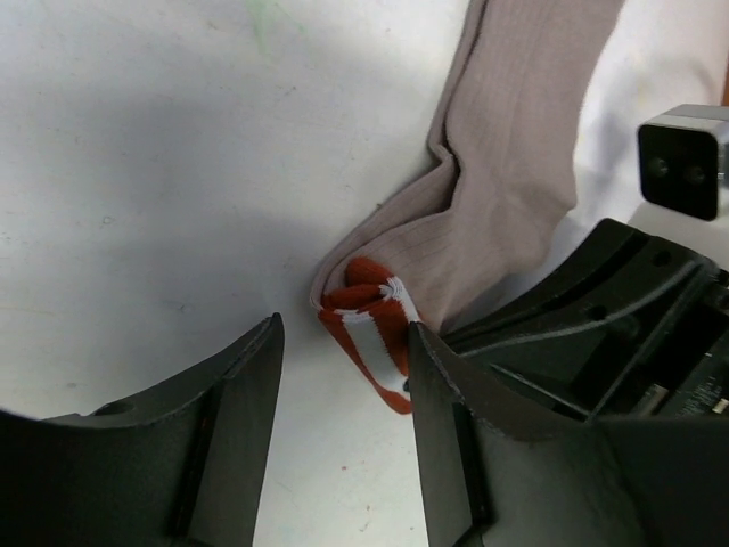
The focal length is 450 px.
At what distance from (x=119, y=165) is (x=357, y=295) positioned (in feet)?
0.259

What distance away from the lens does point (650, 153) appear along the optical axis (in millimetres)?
205

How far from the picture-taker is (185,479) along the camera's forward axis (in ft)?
0.228

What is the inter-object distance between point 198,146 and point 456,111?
0.097 m

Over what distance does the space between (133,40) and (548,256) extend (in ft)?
0.715

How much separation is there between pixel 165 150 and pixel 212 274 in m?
0.039

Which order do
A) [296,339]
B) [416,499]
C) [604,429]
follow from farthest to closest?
[416,499] > [296,339] > [604,429]

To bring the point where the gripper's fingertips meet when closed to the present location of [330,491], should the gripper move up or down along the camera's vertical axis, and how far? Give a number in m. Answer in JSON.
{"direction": "down", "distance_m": 0.086}

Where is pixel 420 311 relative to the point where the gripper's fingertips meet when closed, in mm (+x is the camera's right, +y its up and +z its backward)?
(30, 3, -33)

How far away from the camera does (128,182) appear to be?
0.114 metres

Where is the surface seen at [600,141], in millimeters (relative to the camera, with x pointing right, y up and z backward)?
(128, 72, -238)

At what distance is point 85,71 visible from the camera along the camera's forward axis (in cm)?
10.0

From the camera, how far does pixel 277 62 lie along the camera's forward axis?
0.124 meters

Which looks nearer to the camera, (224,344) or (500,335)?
(224,344)

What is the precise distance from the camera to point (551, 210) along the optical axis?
0.704ft

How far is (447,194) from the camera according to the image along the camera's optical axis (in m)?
0.176

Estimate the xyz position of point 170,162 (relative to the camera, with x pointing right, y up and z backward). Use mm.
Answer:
(-51, 30, -118)

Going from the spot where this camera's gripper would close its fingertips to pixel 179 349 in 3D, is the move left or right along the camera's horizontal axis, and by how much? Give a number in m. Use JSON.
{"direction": "left", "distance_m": 0.052}

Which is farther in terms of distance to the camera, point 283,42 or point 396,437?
point 396,437

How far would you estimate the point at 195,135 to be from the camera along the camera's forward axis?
0.391ft

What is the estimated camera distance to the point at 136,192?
0.380 ft

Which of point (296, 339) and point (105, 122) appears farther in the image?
point (296, 339)

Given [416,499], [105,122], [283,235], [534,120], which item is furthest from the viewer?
[416,499]

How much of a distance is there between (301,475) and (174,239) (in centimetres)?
12.4

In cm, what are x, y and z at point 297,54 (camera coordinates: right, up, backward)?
(-1.9, 6.4, -12.7)

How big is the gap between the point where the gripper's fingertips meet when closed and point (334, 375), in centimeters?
4.3

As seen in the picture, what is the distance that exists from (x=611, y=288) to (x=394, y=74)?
0.120m
